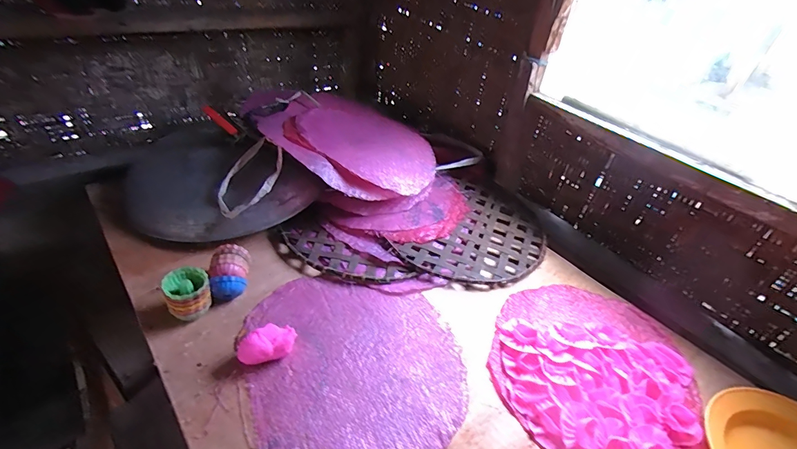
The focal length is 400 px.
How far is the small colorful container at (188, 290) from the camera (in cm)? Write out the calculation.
Edges: (185, 265), (185, 321)
True span ≈ 8.9 cm
Apparent span = 321 − 265 = 56 px
Depth = focal length × true span / apparent span = 400 × 8.9 / 56 = 63.6 cm
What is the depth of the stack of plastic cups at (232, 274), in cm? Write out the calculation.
Edges: (232, 243), (224, 303)
True span ≈ 10.3 cm
Apparent span = √((232 − 224)² + (303 − 243)²) = 61 px
Depth = focal length × true span / apparent span = 400 × 10.3 / 61 = 67.5 cm
